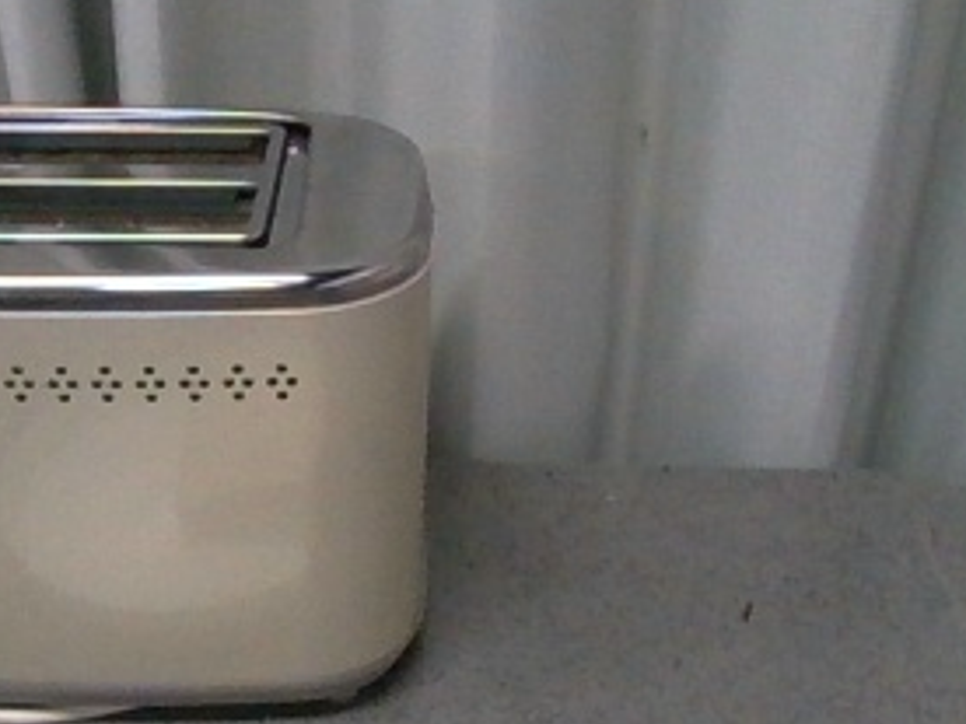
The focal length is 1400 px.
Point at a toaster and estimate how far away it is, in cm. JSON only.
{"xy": [54, 386], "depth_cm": 43.5}
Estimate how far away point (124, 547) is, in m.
0.465
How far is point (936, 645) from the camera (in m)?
0.546
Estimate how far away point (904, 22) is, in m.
0.550
